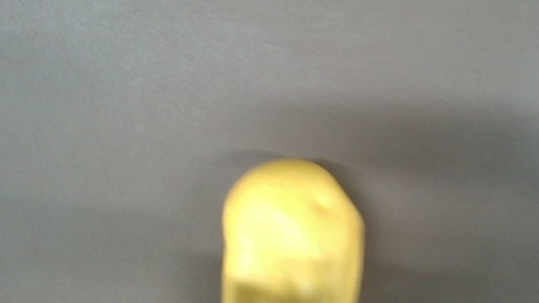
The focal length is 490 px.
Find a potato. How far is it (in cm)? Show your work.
Pixel: (292, 275)
Endpoints: (222, 275), (362, 277)
Size in pixels = sqrt((362 - 222)**2 + (277 - 275)**2) = 140 px
Actual size ~ 5.1 cm
Depth = focal length * actual size / size in pixels = 490 * 5.1 / 140 = 17.9 cm
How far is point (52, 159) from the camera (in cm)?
20.7
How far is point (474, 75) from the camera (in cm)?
19.8
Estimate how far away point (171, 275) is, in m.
0.213
